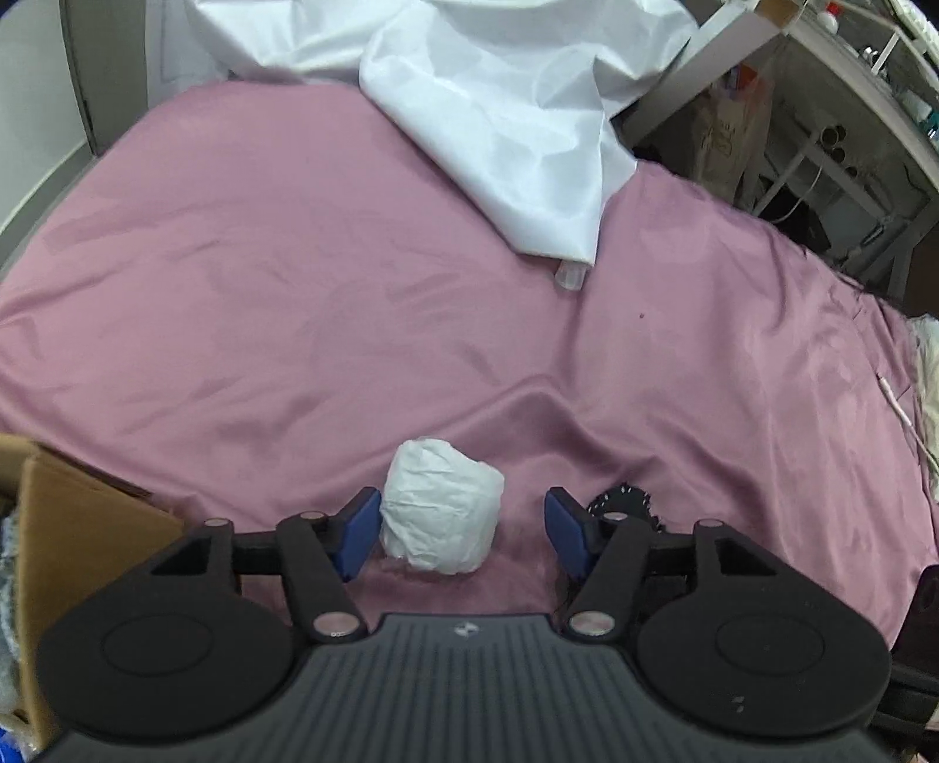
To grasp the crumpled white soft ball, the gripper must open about 44 mm.
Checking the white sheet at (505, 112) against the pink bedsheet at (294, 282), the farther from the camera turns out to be the white sheet.
